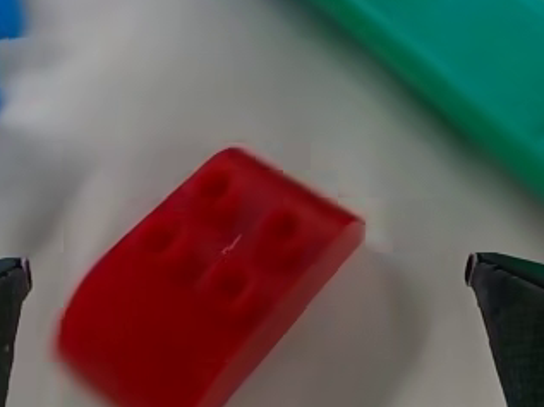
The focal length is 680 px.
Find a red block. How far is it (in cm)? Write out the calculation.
Location: (184, 306)
Endpoints: (106, 398), (291, 179)
Size in the image = √((291 - 106)² + (398 - 179)²) = 287 px
Actual size ≈ 5.7 cm
Distance = focal length · actual size / size in the image = 680 · 5.7 / 287 = 13.5 cm
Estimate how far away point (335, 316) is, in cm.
13.9
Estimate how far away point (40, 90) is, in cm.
18.1
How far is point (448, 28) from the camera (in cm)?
14.2
